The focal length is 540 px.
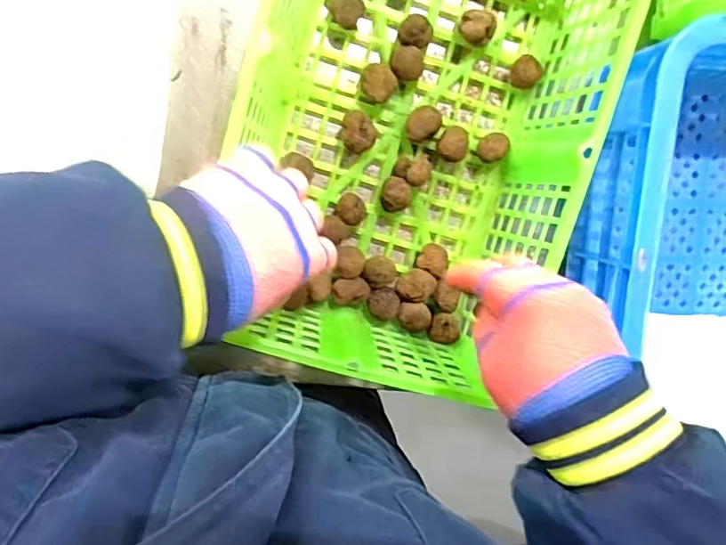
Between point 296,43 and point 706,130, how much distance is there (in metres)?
0.331

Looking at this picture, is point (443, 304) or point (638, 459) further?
point (443, 304)

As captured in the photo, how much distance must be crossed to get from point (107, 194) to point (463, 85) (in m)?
0.291

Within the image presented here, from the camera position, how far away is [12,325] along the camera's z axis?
179mm

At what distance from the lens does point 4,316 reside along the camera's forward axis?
0.178 meters

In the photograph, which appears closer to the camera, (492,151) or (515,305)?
(515,305)

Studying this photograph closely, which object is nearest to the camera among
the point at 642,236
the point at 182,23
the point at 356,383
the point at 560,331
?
the point at 560,331

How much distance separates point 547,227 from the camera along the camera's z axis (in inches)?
13.73

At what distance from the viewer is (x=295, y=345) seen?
337mm

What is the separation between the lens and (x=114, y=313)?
0.196 metres

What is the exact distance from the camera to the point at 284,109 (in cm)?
39.5

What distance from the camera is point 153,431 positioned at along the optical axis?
0.215 meters

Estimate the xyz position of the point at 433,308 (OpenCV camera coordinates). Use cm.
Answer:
(5.6, 2.9, 42.7)

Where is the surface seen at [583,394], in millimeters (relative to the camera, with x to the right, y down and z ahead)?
(100, 56, 244)

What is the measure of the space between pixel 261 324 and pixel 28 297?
0.178 meters

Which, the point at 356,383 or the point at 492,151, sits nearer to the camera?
the point at 492,151

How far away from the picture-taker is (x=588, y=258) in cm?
43.2

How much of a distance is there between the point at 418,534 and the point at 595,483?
0.095 m

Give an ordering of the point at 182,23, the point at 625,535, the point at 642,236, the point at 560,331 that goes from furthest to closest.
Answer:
the point at 182,23 → the point at 642,236 → the point at 560,331 → the point at 625,535

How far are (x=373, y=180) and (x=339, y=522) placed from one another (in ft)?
0.914

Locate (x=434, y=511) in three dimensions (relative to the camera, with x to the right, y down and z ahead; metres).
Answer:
(0.028, 0.095, 0.213)

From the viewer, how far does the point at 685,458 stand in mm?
227

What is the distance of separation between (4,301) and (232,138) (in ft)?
0.522
